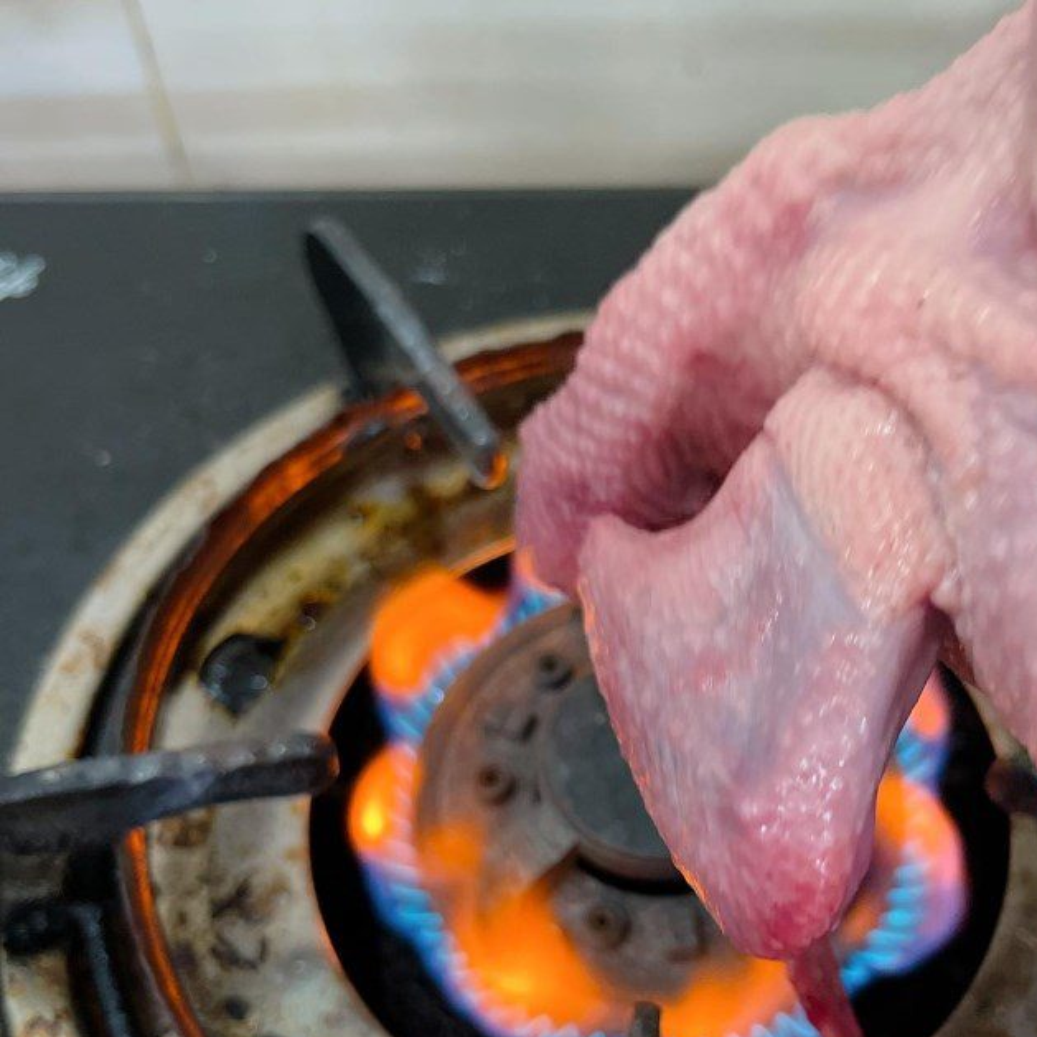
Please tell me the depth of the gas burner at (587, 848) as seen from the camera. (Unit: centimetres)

~36.8 cm

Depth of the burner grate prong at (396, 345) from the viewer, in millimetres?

~394 mm

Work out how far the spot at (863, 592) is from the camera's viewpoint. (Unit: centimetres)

~29.5 cm

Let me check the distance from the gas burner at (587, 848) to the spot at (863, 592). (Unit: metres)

~0.096 m

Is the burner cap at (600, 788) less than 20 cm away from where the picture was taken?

nope

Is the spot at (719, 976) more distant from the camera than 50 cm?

nope

